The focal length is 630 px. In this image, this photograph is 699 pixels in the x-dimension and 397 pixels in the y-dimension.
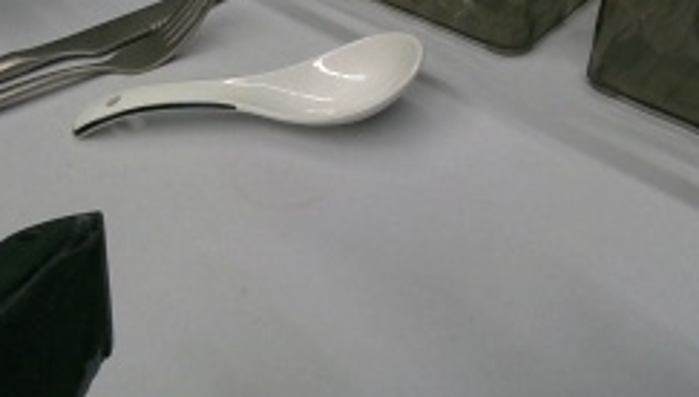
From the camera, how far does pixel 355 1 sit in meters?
0.279

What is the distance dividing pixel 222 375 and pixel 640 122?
15.5cm

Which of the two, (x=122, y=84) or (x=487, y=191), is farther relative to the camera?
(x=122, y=84)

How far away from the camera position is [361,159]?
211 mm

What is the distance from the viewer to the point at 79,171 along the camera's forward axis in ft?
0.729

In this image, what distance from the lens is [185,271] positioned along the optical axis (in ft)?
0.612

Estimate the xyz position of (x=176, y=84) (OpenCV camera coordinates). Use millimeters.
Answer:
(-64, -42, 230)

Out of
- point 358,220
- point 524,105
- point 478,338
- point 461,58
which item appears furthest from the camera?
point 461,58

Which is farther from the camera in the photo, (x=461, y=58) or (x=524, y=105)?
(x=461, y=58)

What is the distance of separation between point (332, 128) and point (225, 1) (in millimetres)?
110

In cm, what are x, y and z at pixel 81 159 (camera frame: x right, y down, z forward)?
(-9.8, -1.4, 22.6)

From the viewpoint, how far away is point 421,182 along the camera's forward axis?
0.201m

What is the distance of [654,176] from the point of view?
0.631ft

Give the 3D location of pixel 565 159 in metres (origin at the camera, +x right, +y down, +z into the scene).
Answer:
(0.069, -0.013, 0.201)

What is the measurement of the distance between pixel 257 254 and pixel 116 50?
138 millimetres

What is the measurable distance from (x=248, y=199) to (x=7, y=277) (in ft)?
0.442

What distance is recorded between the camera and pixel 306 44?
0.262 m

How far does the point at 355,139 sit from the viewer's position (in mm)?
218

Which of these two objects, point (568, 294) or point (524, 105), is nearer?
point (568, 294)

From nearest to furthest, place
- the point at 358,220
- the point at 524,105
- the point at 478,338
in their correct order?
the point at 478,338, the point at 358,220, the point at 524,105

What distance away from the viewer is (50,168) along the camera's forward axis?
225mm

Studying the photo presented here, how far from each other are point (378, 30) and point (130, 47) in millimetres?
107

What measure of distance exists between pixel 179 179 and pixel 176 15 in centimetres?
10.3
